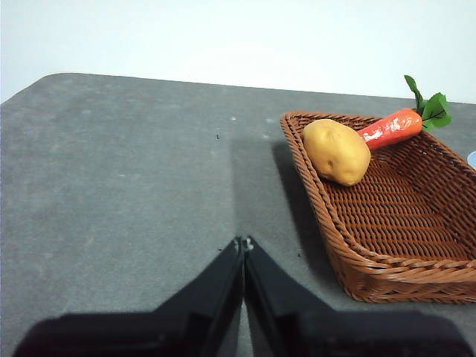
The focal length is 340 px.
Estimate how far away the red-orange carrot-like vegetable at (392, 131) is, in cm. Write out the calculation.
Physical size: about 3.5 cm
Endpoints: (385, 117), (397, 141)
Size in the image = sqrt((397 - 385)^2 + (141 - 117)^2) = 27 px
Depth = focal length * physical size / size in the image = 340 * 3.5 / 27 = 44.1 cm
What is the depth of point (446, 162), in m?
0.39
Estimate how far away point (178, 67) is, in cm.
70.6
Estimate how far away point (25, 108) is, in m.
0.52
